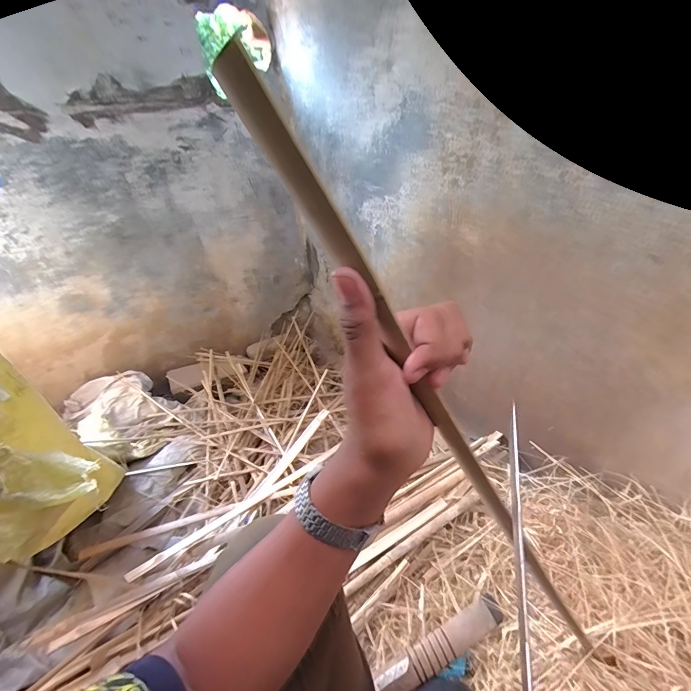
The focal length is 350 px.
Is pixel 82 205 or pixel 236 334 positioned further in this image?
pixel 236 334

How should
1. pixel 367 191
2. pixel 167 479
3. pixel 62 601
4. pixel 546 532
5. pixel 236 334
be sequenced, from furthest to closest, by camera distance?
pixel 236 334 > pixel 367 191 > pixel 167 479 > pixel 62 601 > pixel 546 532

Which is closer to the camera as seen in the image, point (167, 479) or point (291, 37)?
point (167, 479)

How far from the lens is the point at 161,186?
1194 mm

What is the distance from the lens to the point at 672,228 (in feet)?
1.846

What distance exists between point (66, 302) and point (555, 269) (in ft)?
4.647

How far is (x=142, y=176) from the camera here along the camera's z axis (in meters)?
1.143

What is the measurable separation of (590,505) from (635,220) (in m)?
0.586

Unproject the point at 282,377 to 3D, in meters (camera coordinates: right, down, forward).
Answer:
(-0.244, 0.123, 1.371)

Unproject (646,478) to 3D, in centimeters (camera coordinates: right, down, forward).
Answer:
(61.8, 27.3, 72.7)

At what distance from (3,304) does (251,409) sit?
30.88 inches

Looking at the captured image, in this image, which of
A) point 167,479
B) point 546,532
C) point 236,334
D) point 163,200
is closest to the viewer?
point 546,532

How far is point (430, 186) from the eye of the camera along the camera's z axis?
902mm

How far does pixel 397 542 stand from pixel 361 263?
0.752 metres

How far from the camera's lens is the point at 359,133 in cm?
102.5

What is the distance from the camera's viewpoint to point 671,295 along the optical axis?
1.954 feet

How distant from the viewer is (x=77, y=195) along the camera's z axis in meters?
1.077

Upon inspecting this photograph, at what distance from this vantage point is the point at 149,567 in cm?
67.4

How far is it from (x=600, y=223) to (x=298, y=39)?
41.15 inches

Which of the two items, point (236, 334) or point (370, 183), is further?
point (236, 334)

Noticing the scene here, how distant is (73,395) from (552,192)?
1.521 metres

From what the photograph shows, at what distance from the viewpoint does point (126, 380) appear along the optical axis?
1.231 metres

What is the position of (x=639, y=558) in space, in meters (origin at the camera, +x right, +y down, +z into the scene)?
(0.510, 0.369, 0.614)
